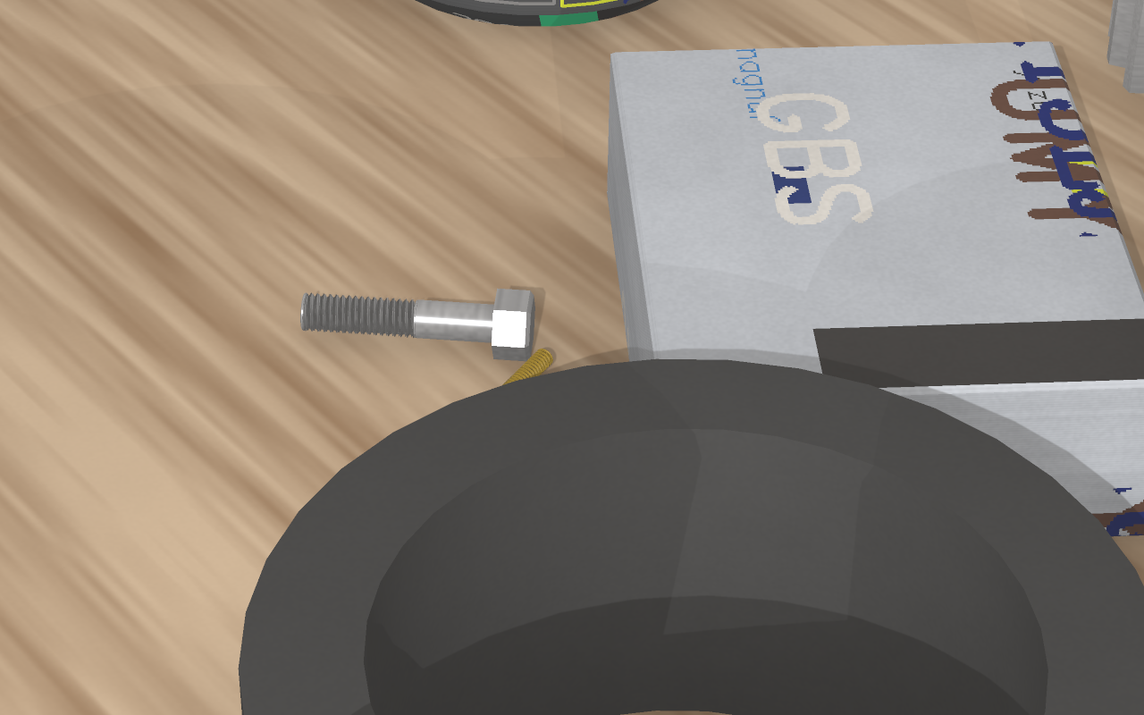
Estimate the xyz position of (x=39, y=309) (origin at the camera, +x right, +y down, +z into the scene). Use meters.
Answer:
(-0.082, -0.007, 0.456)

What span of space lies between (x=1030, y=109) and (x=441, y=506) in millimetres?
146

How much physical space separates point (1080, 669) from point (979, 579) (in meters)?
0.024

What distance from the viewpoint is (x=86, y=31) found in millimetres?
519

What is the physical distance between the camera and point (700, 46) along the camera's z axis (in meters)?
0.518

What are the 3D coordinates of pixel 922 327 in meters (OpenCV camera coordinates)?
(0.048, -0.004, 0.408)

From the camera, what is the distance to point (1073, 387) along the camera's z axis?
39.9 centimetres

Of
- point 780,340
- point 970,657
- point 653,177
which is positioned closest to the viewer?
point 970,657

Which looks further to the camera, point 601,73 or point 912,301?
point 601,73

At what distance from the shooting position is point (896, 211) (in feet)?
1.411

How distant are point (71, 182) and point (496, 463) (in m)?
0.154

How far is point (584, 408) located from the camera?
362mm

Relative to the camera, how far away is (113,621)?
40.1 centimetres

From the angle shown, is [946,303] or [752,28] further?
[752,28]

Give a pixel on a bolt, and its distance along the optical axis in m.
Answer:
[431, 319], 0.444 m

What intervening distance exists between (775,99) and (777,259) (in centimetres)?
4.2

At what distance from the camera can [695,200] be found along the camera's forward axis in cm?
43.2

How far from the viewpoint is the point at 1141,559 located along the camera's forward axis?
414 mm
